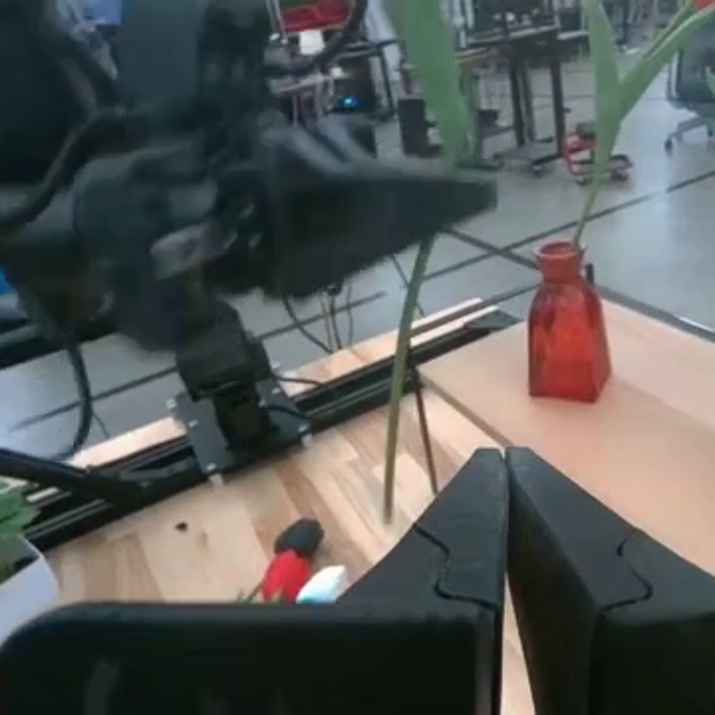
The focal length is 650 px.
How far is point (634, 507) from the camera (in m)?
0.374
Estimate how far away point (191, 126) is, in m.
0.235
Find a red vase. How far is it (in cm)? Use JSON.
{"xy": [569, 356], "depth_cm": 46.9}
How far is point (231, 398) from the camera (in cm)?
71.4
